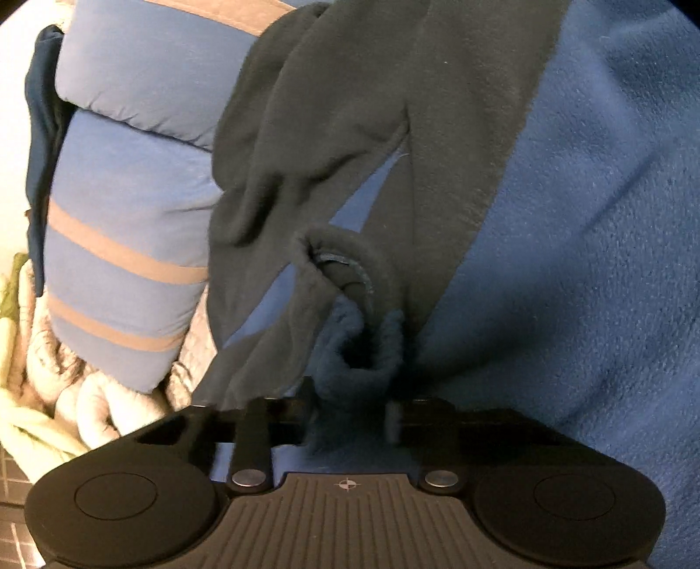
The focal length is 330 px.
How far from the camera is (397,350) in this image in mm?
127

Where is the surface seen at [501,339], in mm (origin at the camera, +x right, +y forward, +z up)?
(55, 108, -12)

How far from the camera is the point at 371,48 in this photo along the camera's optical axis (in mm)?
157

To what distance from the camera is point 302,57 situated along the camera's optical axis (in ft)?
0.573

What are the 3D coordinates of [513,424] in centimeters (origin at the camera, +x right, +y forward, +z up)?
(4.3, 7.4, -3.1)

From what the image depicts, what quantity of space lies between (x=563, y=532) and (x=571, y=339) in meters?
0.069

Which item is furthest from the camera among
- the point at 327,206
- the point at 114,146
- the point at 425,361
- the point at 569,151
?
the point at 114,146

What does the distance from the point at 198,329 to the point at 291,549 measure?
0.567 m

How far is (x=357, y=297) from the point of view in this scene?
0.167 metres

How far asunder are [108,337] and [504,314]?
0.656 meters

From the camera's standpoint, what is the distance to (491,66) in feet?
0.333

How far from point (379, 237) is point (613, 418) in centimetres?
13.7

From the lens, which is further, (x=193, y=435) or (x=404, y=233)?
(x=404, y=233)

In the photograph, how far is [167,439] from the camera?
7.3 centimetres

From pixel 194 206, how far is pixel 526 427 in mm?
413

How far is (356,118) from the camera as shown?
7.09 inches

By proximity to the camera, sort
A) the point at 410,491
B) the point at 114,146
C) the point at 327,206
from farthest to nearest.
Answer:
1. the point at 114,146
2. the point at 327,206
3. the point at 410,491

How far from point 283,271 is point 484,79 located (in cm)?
19.3

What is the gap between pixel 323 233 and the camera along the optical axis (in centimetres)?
17.1

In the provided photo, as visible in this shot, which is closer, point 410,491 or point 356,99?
point 410,491

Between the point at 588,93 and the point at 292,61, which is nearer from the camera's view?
the point at 588,93

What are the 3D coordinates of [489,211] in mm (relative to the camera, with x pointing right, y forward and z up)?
(54, 113, 36)

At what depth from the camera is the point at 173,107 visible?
270 millimetres
